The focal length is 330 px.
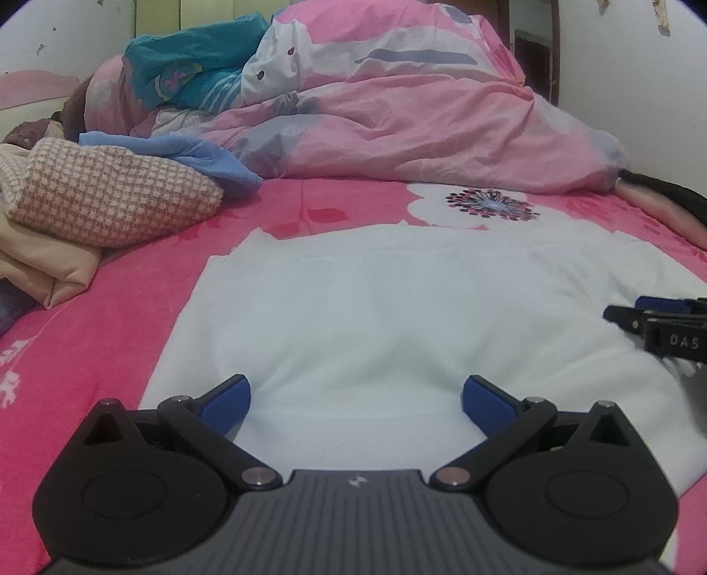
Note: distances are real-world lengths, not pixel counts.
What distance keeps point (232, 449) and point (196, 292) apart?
170 millimetres

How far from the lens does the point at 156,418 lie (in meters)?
0.083

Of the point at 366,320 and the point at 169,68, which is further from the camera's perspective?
the point at 169,68

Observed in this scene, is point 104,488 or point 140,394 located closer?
point 104,488

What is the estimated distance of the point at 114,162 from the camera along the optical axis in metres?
0.301

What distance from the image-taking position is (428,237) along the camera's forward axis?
0.277 metres

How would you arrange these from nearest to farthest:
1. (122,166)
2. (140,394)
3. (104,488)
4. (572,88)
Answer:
(104,488), (140,394), (122,166), (572,88)

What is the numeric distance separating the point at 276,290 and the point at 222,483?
0.168m

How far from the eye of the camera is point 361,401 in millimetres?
145

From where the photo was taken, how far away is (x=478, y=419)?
0.405 ft

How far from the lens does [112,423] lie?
74mm

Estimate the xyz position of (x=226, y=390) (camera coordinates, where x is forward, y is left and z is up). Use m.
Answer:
(0.117, 0.049, -0.033)

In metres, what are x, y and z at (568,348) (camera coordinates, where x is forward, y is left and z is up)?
(0.161, -0.123, -0.025)

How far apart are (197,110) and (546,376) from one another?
32.56 inches

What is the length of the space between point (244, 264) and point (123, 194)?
233 mm

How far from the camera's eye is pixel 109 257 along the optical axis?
323 millimetres

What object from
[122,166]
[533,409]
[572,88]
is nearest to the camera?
[533,409]

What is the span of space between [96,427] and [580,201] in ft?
2.184

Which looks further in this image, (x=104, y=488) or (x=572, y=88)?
(x=572, y=88)

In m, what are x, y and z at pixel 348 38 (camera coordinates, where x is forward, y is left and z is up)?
(0.554, 0.014, 0.585)

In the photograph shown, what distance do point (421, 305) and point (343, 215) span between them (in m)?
0.227

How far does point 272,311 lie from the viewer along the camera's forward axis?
19.7 centimetres

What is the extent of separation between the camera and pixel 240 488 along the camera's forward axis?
5.9cm
